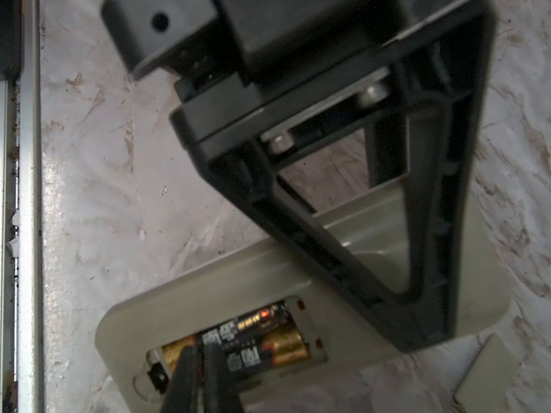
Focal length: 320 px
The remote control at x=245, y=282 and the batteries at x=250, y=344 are 2.0 centimeters apart.
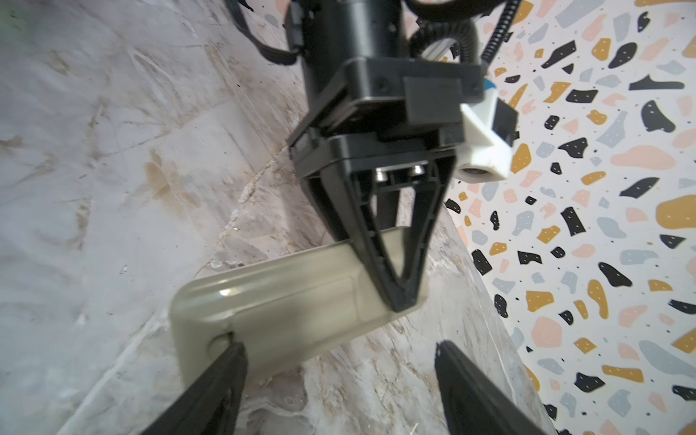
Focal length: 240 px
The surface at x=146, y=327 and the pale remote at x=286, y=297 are 11.5 centimeters apart.
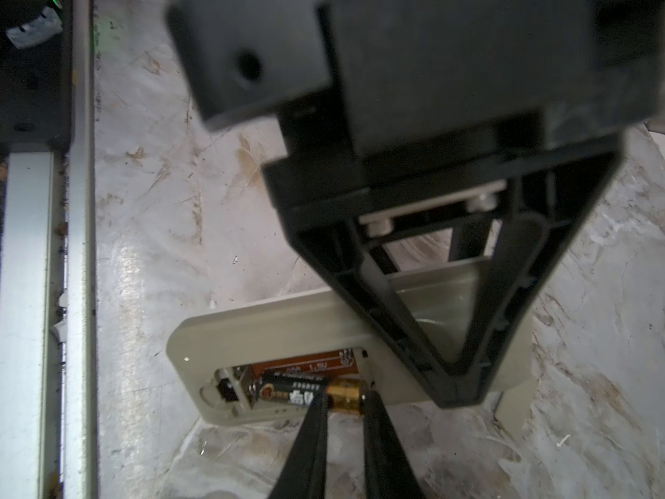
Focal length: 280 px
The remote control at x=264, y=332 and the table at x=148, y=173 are 16.7 centimeters apart.
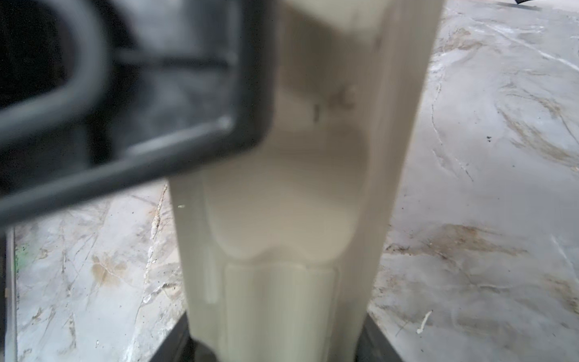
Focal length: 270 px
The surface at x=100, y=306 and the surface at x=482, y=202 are 38.0 centimeters apart.
